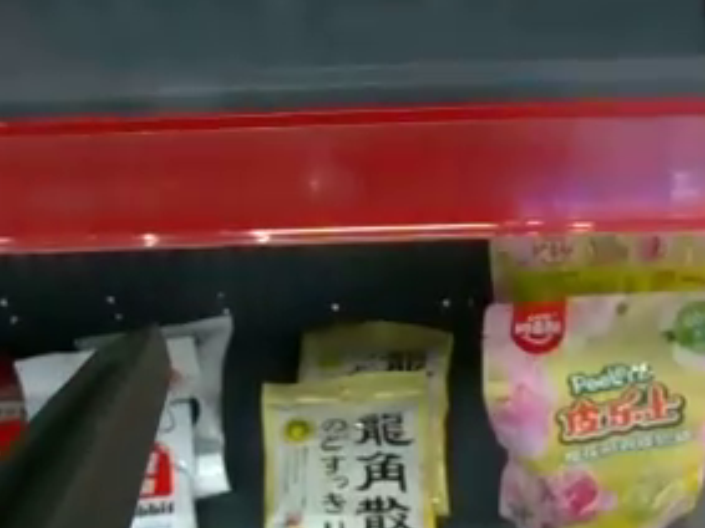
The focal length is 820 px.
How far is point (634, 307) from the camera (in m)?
0.495
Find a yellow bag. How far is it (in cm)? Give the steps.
Pixel: (350, 444)
Edges: (265, 495), (427, 485)
Apparent size = sqrt((427 - 265)^2 + (495 - 485)^2) = 162 px
True size ≈ 12.1 cm
Depth = focal length * true size / apparent size = 820 * 12.1 / 162 = 61.2 cm
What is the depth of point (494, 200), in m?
0.239
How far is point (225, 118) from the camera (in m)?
0.230
